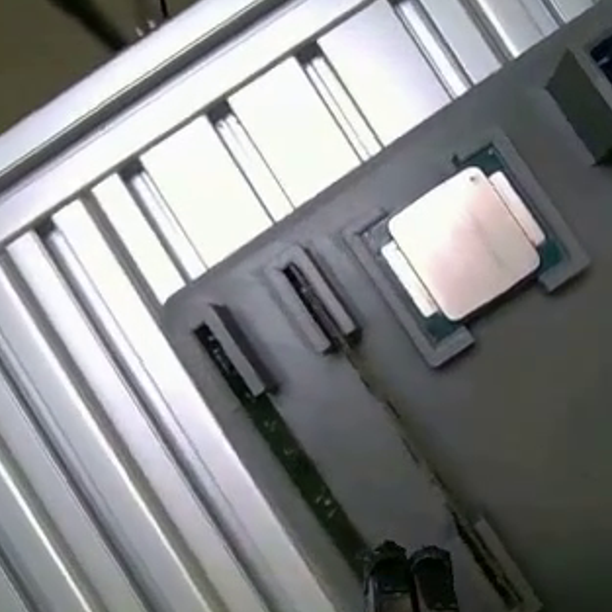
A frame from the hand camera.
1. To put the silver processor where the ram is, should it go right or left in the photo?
left
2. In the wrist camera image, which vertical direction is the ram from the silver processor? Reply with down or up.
down
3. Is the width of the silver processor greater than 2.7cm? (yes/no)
yes
